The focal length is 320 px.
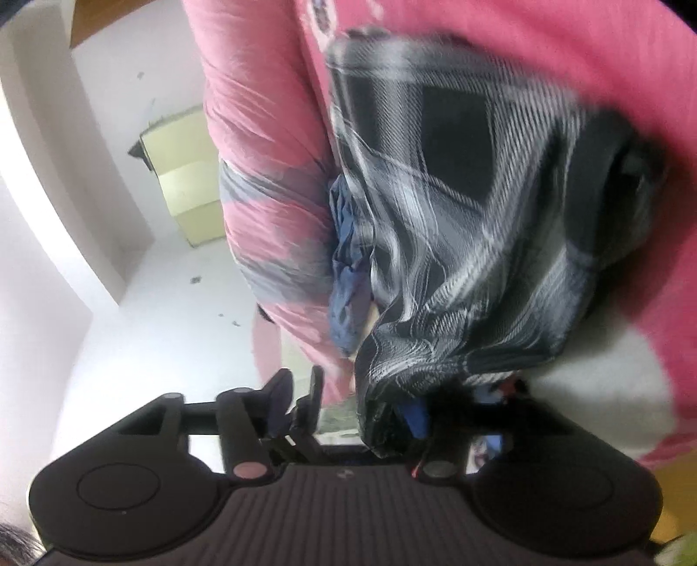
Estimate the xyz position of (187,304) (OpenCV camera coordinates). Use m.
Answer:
(-1.054, 0.048, 1.970)

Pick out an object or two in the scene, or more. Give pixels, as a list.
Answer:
- crumpled blue cloth (349, 261)
- quilt (270, 174)

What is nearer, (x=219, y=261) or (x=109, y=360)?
(x=109, y=360)

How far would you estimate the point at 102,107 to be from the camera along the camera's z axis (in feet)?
5.613

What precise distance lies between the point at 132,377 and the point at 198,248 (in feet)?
4.019

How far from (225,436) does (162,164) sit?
7.763ft

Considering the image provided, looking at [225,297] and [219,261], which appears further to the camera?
[219,261]

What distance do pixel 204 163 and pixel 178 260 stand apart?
886mm

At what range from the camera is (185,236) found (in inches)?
88.14

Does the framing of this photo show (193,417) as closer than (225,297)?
Yes

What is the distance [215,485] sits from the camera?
5.0 cm

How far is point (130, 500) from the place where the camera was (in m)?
0.040

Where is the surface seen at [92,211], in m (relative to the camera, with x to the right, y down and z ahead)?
(-2.340, -0.796, 2.226)

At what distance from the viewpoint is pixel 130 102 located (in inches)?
70.12

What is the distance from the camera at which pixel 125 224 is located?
2.499 m

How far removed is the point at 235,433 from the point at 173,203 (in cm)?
242.2

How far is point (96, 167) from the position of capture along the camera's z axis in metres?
2.045

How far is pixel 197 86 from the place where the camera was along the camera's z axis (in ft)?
6.167
